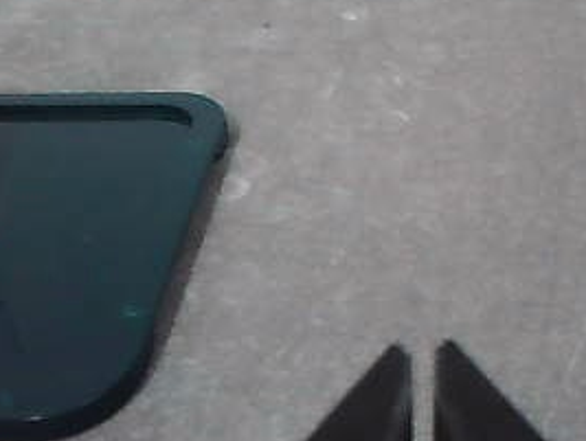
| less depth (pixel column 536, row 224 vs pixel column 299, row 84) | pixel column 536, row 224 |
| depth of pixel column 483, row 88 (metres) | 0.391 |
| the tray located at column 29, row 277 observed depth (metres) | 0.320 |
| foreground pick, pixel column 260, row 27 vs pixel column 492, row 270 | pixel column 492, row 270 |
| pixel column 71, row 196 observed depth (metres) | 0.352 |
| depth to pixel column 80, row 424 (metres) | 0.274 |
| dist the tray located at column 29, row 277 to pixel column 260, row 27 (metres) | 0.178 |
